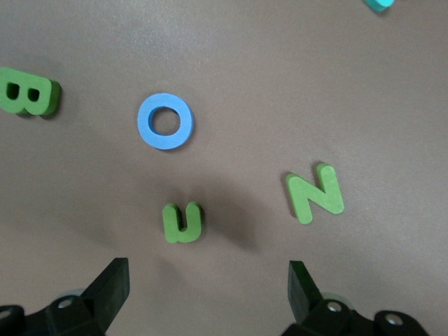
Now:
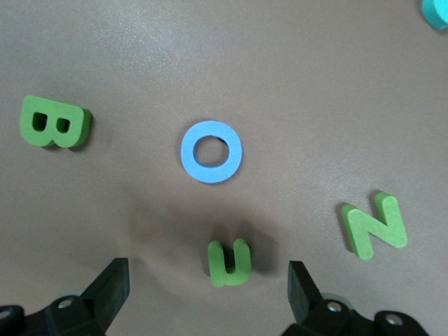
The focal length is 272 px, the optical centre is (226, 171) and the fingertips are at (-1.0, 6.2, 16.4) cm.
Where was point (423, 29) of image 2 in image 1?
[364, 12]
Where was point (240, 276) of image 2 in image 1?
[191, 234]
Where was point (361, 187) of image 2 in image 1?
[303, 157]
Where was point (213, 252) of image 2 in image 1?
[167, 213]
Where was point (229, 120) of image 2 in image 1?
[181, 93]
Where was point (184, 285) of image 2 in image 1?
[143, 242]
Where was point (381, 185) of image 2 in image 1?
[320, 155]
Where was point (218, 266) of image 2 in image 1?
[172, 225]
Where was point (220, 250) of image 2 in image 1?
[175, 211]
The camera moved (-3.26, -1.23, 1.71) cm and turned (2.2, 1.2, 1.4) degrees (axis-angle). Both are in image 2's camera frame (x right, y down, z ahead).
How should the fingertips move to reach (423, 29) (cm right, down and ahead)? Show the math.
In image 1: (364, 12)
Lens distortion: small
Without the rotation = (364, 12) rotated by (-2.2, -1.2, -1.4) degrees = (350, 24)
Disparity in x = 350 − 423 = -73 px
Pixels from centre = 350 − 226 = 124 px
Depth = (focal length × move right − pixels from centre × move ahead) / disparity = (272 × (-3.26) − 124 × 1.71) / (-73) = (-886.72 − 212.04) / (-73) = -1098.76 / (-73) = 15.1 cm
Right of the camera = (x − centre x) × depth / focal length = (423 − 226) × 15.1 / 272 = 10.9 cm
Down from the camera = (y − centre y) × depth / focal length = (29 − 171) × 15.1 / 272 = -7.9 cm
From the fingertips = (right, down, depth) − fingertips = (10.9, -7.9, 15.1) − (-1.0, 6.2, 16.4) = (11.9, -14.1, -1.3) cm
Between the fingers? no
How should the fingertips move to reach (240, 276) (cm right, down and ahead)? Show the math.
In image 1: (191, 234)
Lens distortion: small
Without the rotation = (191, 234) rotated by (-2.2, -1.2, -1.4) degrees = (187, 246)
Disparity in x = 187 − 240 = -53 px
Pixels from centre = 187 − 226 = -39 px
Depth = (focal length × move right − pixels from centre × move ahead) / disparity = (272 × (-3.26) − (-39) × 1.71) / (-53) = (-886.72 − (-66.69)) / (-53) = -820.03 / (-53) = 15.5 cm
Right of the camera = (x − centre x) × depth / focal length = (240 − 226) × 15.5 / 272 = 0.8 cm
Down from the camera = (y − centre y) × depth / focal length = (276 − 171) × 15.5 / 272 = 6.0 cm
From the fingertips = (right, down, depth) − fingertips = (0.8, 6.0, 15.5) − (-1.0, 6.2, 16.4) = (1.8, -0.2, -0.9) cm
Between the fingers? yes
